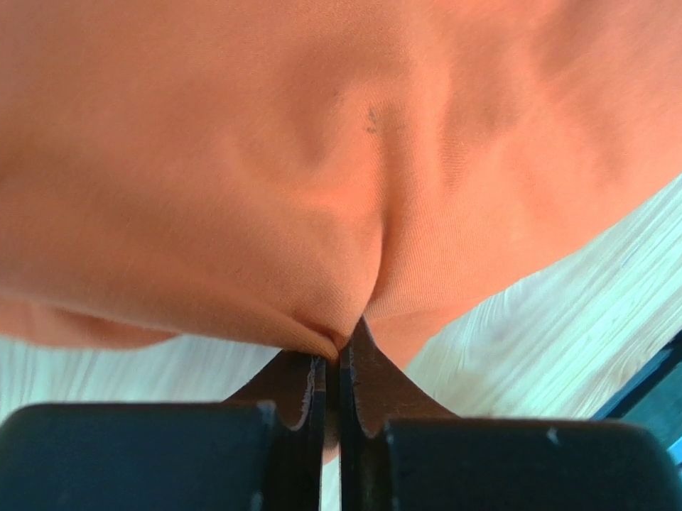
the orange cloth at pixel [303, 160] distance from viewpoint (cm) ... 15.1
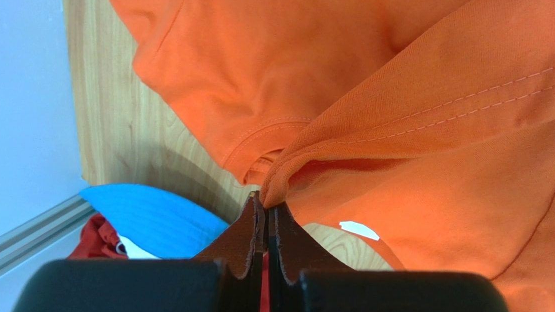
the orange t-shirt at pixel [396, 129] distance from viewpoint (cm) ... 15.2
